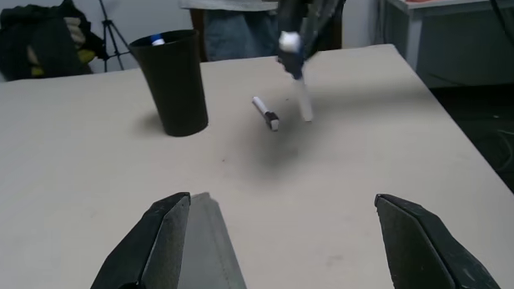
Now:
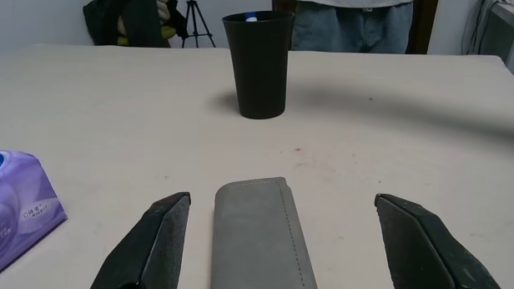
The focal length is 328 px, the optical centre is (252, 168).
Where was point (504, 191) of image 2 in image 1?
[403, 167]
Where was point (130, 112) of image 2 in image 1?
[51, 150]
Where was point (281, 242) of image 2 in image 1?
[210, 255]
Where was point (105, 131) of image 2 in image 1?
[26, 175]
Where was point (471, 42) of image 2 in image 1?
[376, 29]
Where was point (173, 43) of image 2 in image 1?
[94, 65]
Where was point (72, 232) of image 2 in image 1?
out of view
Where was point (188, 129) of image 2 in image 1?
[114, 158]
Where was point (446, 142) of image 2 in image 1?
[355, 130]
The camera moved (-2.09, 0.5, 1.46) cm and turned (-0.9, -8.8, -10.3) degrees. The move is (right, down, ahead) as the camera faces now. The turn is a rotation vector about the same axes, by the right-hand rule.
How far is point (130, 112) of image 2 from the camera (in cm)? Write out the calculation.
Same point in image 1: (51, 150)
Lens distortion: small
Without the rotation = (51, 150) rotated by (0.9, 8.8, 10.3) degrees = (121, 118)
Parallax in x = 121 - 130 = -9 px, too small to triangulate
Depth by eye ≈ 45.9 cm
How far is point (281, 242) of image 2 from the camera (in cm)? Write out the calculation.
Same point in image 1: (210, 255)
Lens distortion: small
Without the rotation = (210, 255) rotated by (0.9, 8.8, 10.3) degrees = (246, 244)
Parallax in x = 246 - 281 = -35 px
Pixels from centre = 246 - 252 = -6 px
Depth = (focal length × move right - pixels from centre × move ahead) / parallax = (328 × (-2.09) - (-6) × 1.46) / (-35) = (-685.52 - (-8.76)) / (-35) = -676.76 / (-35) = 19.3 cm
